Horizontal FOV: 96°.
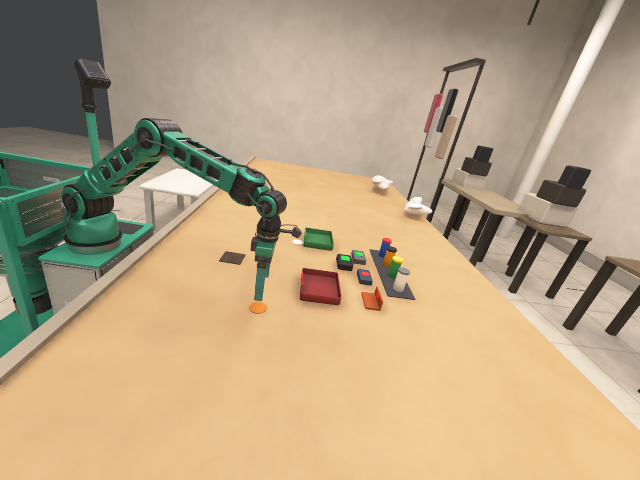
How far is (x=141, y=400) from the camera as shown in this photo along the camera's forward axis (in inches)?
24.68

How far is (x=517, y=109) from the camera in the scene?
5.503 m

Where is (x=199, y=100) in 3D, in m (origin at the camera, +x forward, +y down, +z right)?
(5.320, -2.587, -2.235)

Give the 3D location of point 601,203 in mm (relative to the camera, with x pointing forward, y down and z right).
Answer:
(4204, -535, 4124)

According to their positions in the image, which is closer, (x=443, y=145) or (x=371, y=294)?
(x=371, y=294)

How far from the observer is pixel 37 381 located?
625 millimetres

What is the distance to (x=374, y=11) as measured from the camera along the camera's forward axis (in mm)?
4816

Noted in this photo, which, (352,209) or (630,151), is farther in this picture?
(630,151)

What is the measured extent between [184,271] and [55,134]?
7261mm

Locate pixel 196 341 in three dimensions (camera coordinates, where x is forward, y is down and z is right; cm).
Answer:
(79.6, 28.2, -34.3)

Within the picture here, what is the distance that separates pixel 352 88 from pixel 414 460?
18.766 feet

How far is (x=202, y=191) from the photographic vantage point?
2852mm

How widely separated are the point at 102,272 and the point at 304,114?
5089 mm

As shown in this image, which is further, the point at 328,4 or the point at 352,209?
the point at 328,4

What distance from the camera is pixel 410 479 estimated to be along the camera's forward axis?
578mm

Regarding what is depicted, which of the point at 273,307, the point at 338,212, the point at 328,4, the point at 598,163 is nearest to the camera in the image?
the point at 273,307

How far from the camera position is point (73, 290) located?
1072mm

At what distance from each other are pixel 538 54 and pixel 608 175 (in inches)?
101.71

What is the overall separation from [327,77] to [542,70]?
3.927 metres

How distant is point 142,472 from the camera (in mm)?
514

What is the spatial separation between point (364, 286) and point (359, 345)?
1.139 ft

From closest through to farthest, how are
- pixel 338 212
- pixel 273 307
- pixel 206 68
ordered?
pixel 273 307, pixel 338 212, pixel 206 68

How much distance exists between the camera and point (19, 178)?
130.4cm
